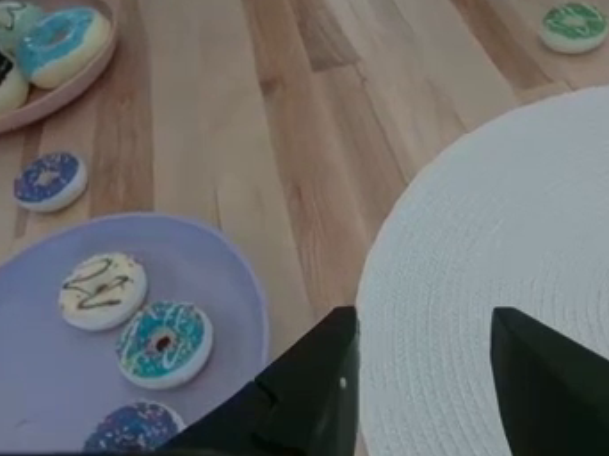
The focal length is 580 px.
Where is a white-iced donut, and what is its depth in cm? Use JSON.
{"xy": [105, 285], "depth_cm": 32.6}
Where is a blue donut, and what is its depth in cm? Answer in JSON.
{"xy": [141, 424], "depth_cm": 27.3}
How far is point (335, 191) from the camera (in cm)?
37.7
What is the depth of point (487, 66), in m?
0.43
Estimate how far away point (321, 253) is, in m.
0.35
